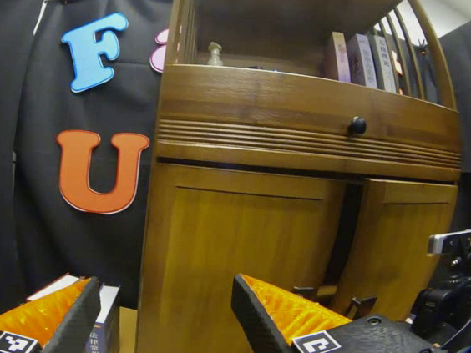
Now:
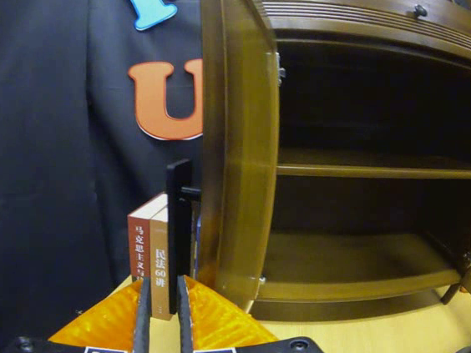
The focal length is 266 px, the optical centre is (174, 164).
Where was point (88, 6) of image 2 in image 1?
[30, 57]
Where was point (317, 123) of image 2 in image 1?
hidden
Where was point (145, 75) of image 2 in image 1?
[72, 143]
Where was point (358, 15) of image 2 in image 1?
[281, 139]
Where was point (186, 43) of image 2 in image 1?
[118, 113]
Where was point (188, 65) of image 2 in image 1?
[115, 138]
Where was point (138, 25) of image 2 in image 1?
[73, 86]
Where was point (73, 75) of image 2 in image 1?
[4, 133]
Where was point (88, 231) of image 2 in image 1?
[9, 283]
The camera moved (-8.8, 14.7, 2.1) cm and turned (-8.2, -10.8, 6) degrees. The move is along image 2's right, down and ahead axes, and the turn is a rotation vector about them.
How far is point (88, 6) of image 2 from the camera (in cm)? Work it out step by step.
In image 1: (30, 57)
Lens distortion: too large to triangulate
Depth by eye ≈ 74.5 cm
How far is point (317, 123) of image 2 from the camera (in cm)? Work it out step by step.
In image 1: hidden, so can't triangulate
Depth by eye ≈ 57.0 cm
